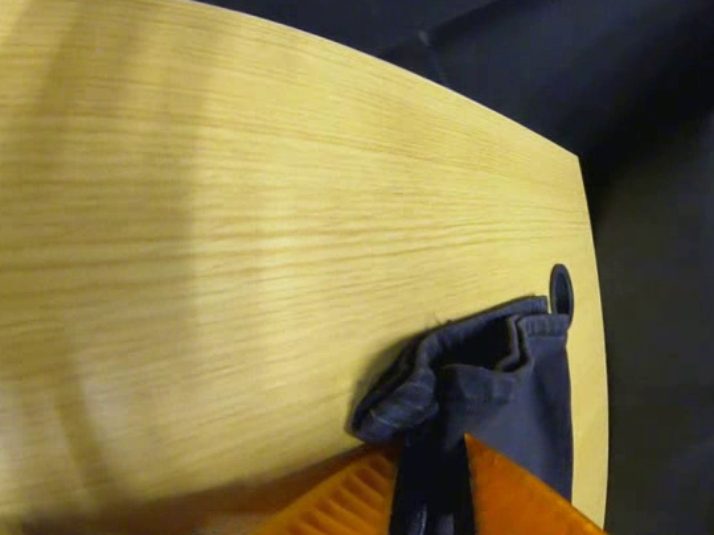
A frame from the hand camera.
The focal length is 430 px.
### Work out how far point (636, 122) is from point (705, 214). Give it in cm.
They're about 13.3 cm apart.

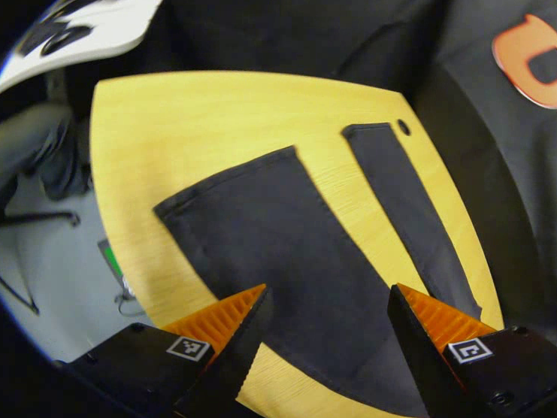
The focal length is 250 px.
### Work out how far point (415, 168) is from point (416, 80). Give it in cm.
They're about 39.5 cm apart.

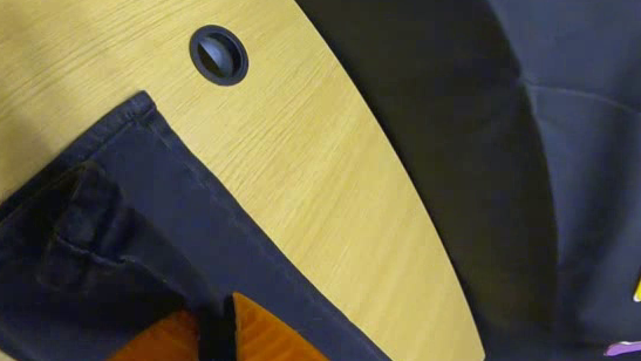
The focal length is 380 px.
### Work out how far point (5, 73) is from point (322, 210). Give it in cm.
They're about 28.3 cm apart.

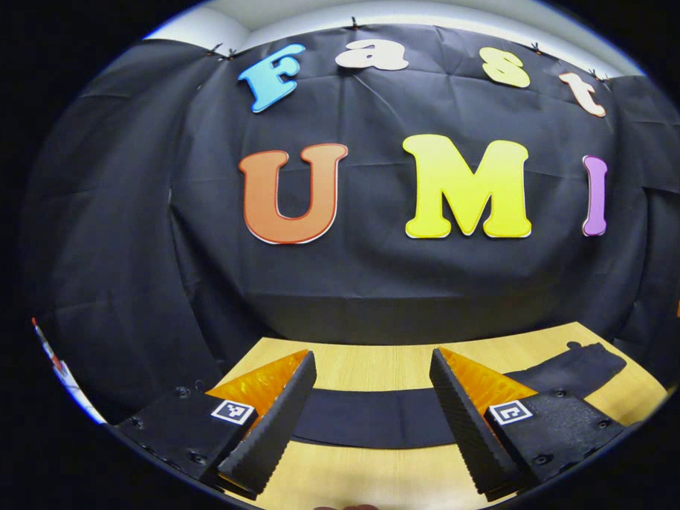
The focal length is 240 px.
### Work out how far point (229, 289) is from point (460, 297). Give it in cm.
They're about 69.4 cm apart.

